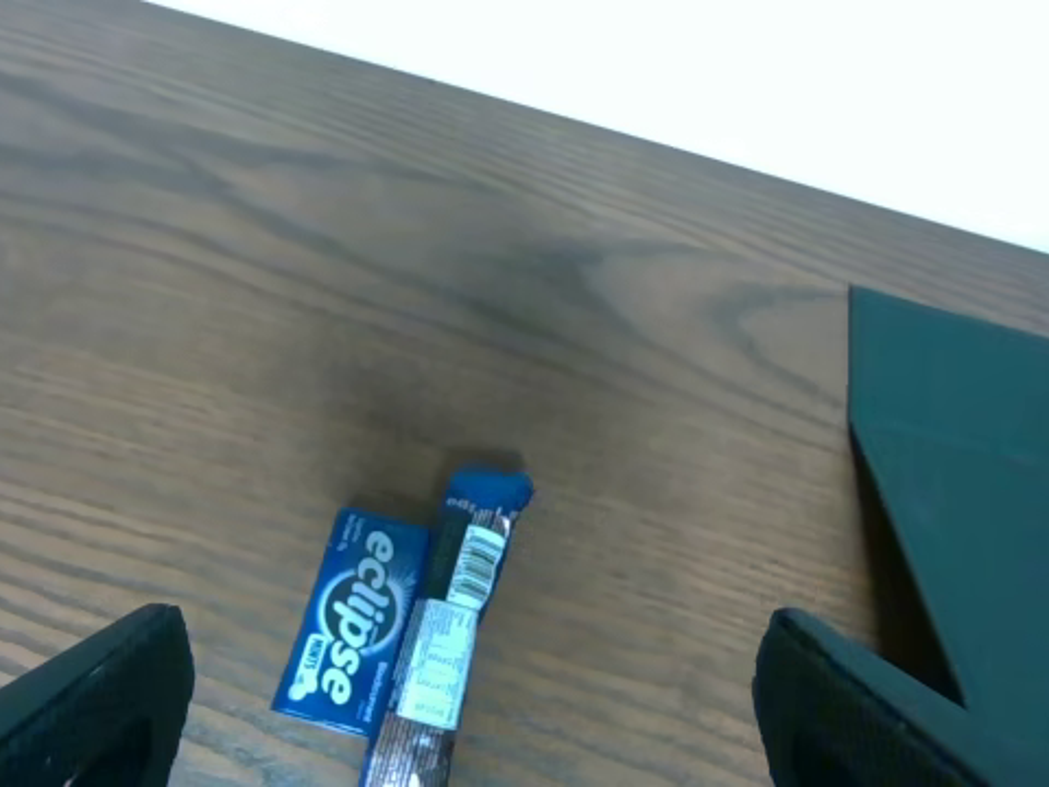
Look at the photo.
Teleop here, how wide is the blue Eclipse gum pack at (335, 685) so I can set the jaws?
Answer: Approximately 3.6 cm
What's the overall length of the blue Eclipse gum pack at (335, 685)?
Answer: Approximately 7.5 cm
